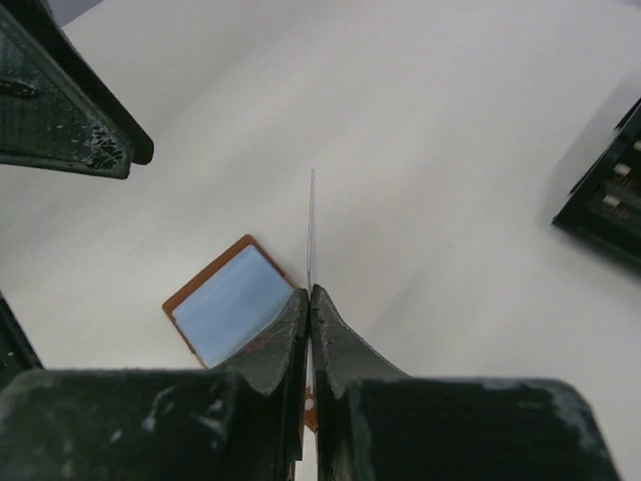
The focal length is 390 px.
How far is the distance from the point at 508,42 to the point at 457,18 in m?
0.069

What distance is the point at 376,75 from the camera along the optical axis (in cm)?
44.2

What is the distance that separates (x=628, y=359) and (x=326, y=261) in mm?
247

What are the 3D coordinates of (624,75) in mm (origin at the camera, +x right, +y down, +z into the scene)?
(313, -173, 399)

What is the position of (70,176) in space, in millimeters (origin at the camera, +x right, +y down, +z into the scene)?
(-283, -76, 440)

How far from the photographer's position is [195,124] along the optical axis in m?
0.447

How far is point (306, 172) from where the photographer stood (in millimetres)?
400

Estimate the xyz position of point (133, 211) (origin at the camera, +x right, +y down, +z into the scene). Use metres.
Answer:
(-0.195, -0.033, 0.408)

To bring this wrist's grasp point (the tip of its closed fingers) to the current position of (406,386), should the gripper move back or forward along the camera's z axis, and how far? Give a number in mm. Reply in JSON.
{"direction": "back", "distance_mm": 116}

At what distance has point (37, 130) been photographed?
0.130 metres

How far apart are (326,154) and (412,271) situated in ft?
0.496

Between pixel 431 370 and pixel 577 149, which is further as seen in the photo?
pixel 577 149

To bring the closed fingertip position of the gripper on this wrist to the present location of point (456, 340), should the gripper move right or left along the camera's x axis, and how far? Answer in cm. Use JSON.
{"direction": "right", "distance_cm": 11.3}

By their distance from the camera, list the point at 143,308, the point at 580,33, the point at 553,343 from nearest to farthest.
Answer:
1. the point at 553,343
2. the point at 143,308
3. the point at 580,33

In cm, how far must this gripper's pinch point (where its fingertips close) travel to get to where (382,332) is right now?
19.2

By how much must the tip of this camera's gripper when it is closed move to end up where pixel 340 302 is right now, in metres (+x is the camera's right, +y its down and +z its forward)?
(0.021, 0.030, 0.191)

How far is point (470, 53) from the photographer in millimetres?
438

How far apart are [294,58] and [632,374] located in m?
0.452

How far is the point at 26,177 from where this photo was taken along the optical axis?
1.469ft

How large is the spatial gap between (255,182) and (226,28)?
25.1 centimetres

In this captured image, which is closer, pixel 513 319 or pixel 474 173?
pixel 513 319

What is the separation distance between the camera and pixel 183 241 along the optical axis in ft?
1.266

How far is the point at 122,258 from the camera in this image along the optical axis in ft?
1.269

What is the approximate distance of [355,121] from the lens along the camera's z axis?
419 mm

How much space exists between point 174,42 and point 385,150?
329 millimetres

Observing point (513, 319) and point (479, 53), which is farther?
point (479, 53)

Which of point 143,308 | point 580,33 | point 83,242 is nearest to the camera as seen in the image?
point 143,308
